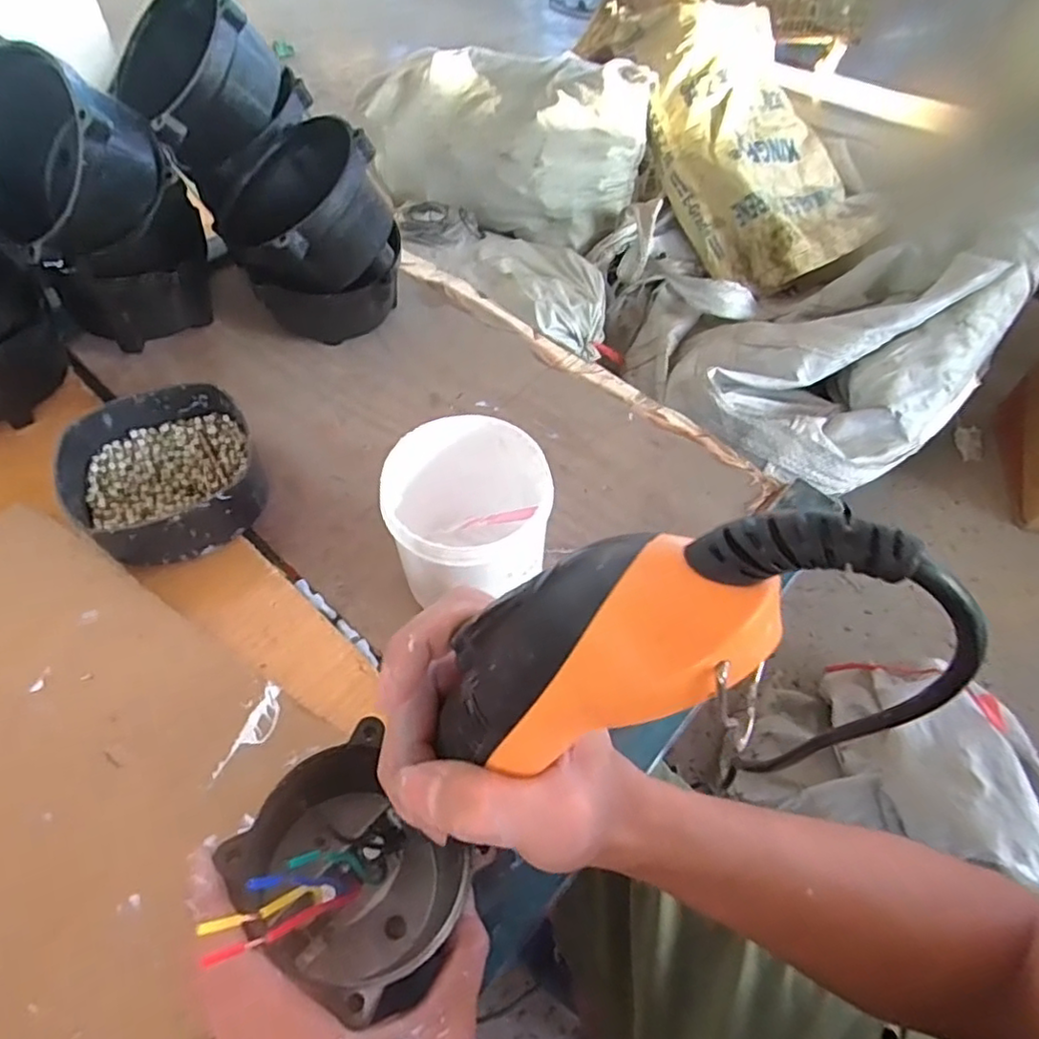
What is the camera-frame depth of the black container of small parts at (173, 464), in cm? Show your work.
Edge pixels: (54, 478), (266, 478)
Physical size parallel to the image plane: about 14.5 cm
Size in the image = 266 - 54 = 212 px
Focal length: about 630 px
Distance from the camera = focal length * physical size / size in the image = 630 * 14.5 / 212 = 43.1 cm
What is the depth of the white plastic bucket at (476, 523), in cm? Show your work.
Edge pixels: (428, 421), (428, 606)
Physical size parallel to the image plane: about 11.5 cm
Size in the image = 606 - 421 = 185 px
Distance from the camera = focal length * physical size / size in the image = 630 * 11.5 / 185 = 39.2 cm
